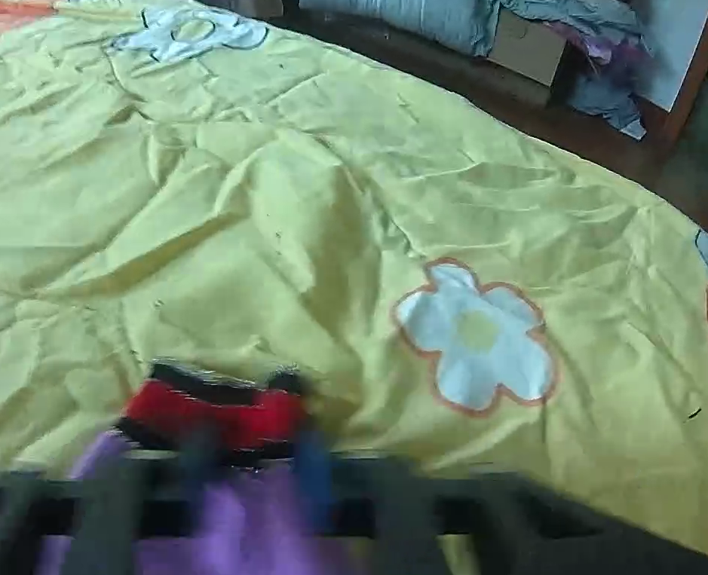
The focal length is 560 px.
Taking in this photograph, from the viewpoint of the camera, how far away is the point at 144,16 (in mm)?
344

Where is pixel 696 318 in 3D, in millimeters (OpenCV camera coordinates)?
(142, 11, 202)

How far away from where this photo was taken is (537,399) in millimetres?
161

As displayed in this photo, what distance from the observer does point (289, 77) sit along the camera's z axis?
28.0 cm

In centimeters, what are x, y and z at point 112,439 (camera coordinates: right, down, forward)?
(-5.9, 3.8, 12.8)

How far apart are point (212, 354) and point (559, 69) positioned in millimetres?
1699

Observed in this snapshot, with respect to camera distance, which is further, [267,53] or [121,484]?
[267,53]

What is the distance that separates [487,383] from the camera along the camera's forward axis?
0.16 metres

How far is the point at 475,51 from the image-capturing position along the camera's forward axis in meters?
1.52

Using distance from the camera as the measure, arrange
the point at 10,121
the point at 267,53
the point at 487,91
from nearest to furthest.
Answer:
the point at 10,121, the point at 267,53, the point at 487,91

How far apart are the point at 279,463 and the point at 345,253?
8.6cm

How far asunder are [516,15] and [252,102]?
4.858 feet

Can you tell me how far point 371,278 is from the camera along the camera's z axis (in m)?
0.19

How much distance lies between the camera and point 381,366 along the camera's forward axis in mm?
163

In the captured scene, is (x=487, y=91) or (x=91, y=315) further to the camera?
(x=487, y=91)

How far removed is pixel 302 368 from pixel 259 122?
131mm

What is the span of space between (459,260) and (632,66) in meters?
1.73

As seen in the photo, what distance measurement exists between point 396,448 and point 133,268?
0.331ft

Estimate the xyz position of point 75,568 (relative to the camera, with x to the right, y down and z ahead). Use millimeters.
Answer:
(-32, 34, 56)

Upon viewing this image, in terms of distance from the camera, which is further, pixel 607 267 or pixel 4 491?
pixel 607 267

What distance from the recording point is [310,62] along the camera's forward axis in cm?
29.6

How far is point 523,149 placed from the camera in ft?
0.85

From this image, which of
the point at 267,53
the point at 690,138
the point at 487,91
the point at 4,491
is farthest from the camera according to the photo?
the point at 690,138
